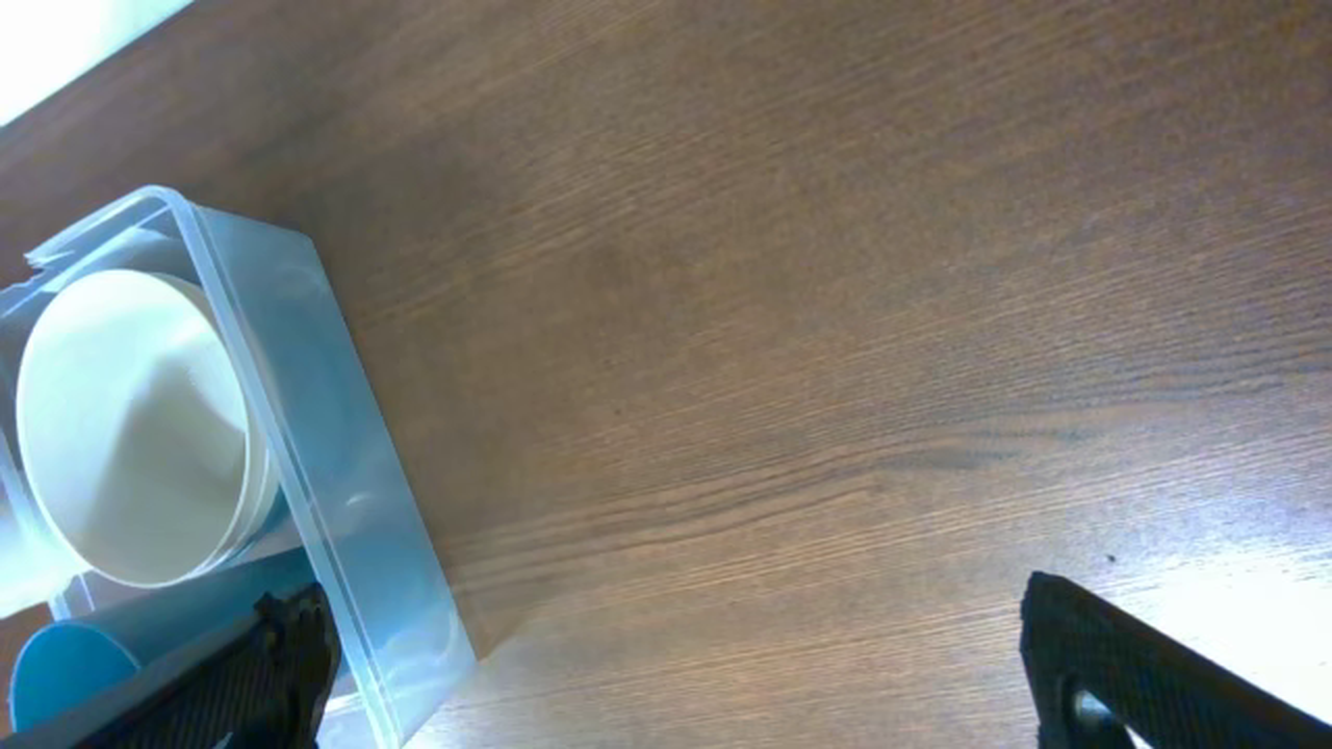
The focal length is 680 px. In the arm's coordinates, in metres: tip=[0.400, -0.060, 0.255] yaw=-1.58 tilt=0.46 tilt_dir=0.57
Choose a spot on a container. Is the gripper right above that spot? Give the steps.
Container: at (348, 517)
Where the gripper would land: (799, 417)
Offset right in the image ≈ -0.225 m
Offset up in the image ≈ -0.052 m
Image right, in the arm's axes = (cos(yaw), sin(yaw)) = (cos(-1.58), sin(-1.58)) = (-0.009, -1.000)
Image up, in the arm's axes = (-sin(yaw), cos(yaw)) = (1.000, -0.009)
Move = offset right × image right + offset up × image up = -0.225 × (-0.009, -1.000) + (-0.052) × (1.000, -0.009) = (-0.050, 0.225) m
New position = tip + move = (0.400, -0.060) + (-0.050, 0.225) = (0.350, 0.165) m
Distance to move = √((-0.050)² + 0.225²) = 0.230 m
Lined up (within 0.02 m)? 0.230 ≥ 0.02, so no
